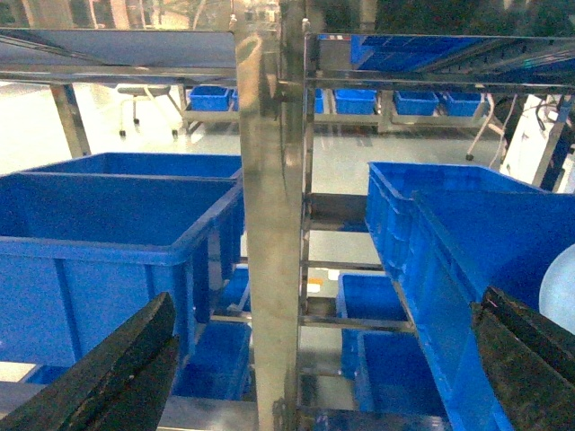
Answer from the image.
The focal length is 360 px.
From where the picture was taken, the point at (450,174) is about 39.6 inches away.
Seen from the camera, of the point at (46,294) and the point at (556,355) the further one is the point at (46,294).
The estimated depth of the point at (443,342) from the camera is 17.0 inches.
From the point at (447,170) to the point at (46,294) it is 37.5 inches.
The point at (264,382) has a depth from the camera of 12.6 inches.
